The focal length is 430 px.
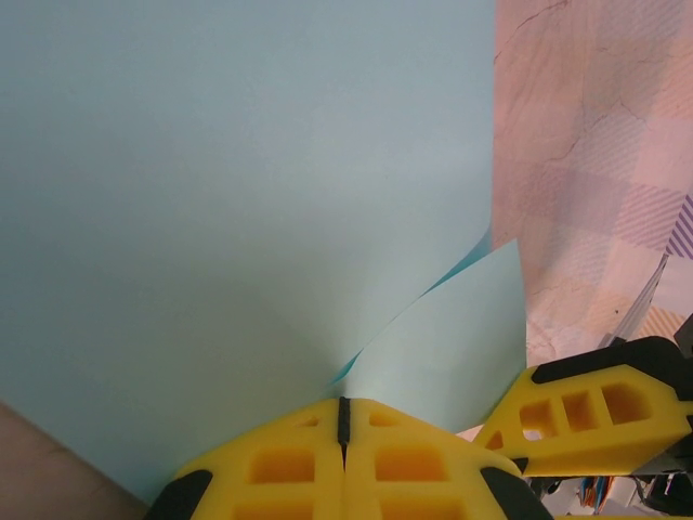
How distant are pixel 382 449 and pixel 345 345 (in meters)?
0.024

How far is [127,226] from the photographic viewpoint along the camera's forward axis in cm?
4.9

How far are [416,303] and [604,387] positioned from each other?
2.59 inches

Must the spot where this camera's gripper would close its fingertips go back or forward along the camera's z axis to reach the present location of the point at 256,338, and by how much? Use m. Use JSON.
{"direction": "back", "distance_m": 0.023}

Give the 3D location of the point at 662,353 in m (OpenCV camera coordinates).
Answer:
(0.090, 0.026, 0.118)

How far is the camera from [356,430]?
0.074 m

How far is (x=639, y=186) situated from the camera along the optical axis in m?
0.262

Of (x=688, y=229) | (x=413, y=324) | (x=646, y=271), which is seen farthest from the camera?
(x=688, y=229)

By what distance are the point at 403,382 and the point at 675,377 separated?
0.241 feet

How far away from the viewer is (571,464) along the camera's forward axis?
0.402 feet

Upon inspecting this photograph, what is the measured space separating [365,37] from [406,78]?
0.042 feet

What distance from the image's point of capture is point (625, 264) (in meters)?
0.328

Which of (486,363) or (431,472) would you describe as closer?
(431,472)

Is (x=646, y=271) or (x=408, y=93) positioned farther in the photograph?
(x=646, y=271)

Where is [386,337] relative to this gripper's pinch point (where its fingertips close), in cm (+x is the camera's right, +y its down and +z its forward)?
(1.0, -1.8, 0.5)

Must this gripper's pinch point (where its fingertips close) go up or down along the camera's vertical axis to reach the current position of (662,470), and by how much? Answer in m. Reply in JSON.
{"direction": "down", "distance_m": 0.028}

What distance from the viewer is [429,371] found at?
0.117 metres

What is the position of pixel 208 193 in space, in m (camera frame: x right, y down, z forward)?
(-0.017, -0.009, 0.054)

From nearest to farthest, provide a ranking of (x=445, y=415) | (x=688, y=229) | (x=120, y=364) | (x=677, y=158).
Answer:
(x=120, y=364) → (x=445, y=415) → (x=677, y=158) → (x=688, y=229)

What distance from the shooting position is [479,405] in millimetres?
144

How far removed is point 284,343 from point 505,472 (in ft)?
0.130

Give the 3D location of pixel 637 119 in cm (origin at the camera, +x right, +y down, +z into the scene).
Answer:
(14.3, -6.8, 20.3)

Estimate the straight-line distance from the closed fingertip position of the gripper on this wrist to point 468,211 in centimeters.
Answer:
5.9

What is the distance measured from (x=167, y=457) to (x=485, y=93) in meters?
0.095

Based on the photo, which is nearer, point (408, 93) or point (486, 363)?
point (408, 93)

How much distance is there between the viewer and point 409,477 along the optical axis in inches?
2.82

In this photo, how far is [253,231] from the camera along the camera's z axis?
6.2 cm
